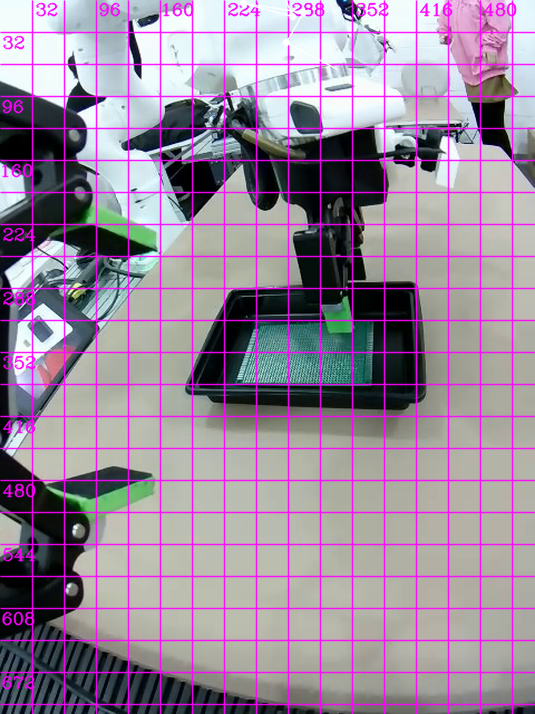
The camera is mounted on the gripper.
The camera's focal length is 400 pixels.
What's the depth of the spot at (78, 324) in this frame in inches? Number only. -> 28.7
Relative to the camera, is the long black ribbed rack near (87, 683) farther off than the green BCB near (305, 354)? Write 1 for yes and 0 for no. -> 0
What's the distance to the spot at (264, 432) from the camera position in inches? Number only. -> 12.3
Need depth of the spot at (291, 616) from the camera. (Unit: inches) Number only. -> 8.0
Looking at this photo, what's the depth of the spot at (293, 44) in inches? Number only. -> 8.5
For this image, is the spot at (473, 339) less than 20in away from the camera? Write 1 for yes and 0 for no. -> 1
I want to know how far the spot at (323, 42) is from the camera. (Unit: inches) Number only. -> 8.4
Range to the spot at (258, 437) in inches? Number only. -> 12.2
